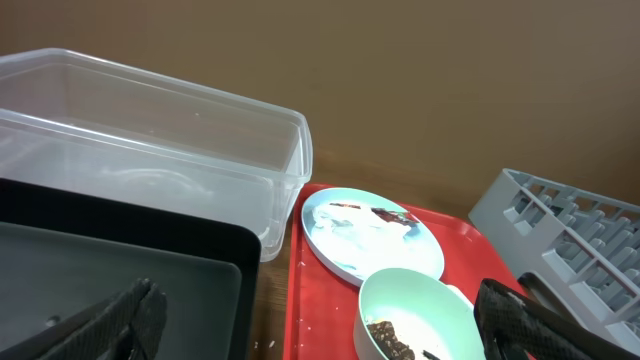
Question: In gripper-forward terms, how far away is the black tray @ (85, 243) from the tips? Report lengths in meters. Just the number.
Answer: 0.161

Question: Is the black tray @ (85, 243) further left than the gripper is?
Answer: Yes

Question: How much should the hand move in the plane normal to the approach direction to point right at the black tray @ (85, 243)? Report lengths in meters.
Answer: 0.209 left, 0.104 down

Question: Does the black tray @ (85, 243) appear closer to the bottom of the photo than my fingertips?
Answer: No

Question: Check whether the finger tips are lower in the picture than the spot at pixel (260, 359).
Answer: No

